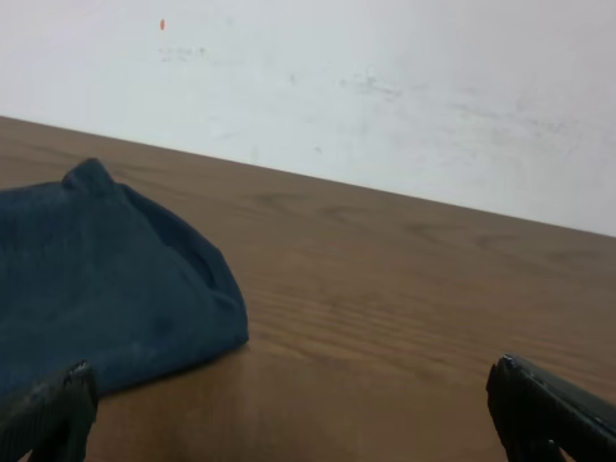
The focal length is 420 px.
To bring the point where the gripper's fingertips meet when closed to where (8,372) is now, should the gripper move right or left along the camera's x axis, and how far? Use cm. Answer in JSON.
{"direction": "left", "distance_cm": 16.2}

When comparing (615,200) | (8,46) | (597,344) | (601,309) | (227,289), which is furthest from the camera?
(615,200)

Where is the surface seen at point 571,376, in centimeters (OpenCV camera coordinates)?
(22.9, 12.7, 36.7)

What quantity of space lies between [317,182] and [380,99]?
0.14 m

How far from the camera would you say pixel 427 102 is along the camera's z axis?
55.0 centimetres

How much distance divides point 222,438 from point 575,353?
336mm

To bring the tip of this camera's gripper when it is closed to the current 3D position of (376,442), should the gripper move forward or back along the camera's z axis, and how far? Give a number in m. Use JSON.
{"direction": "forward", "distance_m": 0.178}

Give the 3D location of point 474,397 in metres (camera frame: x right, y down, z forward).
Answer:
(0.128, 0.128, 0.323)

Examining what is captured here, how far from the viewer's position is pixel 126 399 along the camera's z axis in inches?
10.22

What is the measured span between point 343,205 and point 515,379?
0.47 m

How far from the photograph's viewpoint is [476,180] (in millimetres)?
605

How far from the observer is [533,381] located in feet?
0.27

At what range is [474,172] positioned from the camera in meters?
0.60

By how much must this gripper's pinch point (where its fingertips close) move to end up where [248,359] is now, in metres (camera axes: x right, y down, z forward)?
(-0.040, 0.062, 0.212)

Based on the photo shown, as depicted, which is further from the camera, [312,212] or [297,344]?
[312,212]

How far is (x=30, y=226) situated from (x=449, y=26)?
499 mm

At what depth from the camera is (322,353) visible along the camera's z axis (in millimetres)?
328

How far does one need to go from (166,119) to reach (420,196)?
381 mm

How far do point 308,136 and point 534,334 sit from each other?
1.186ft

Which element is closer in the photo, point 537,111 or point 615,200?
point 537,111

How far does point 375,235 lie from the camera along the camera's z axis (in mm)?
507

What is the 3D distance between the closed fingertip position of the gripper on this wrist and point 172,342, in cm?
19.4

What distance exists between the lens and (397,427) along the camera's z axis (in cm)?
28.6

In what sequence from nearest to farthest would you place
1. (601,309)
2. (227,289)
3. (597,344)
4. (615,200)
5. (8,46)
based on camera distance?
(227,289), (597,344), (601,309), (8,46), (615,200)

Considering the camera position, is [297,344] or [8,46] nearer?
[297,344]

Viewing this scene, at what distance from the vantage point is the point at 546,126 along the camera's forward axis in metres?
0.56

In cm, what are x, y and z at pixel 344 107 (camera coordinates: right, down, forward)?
(4.8, -16.5, 55.7)
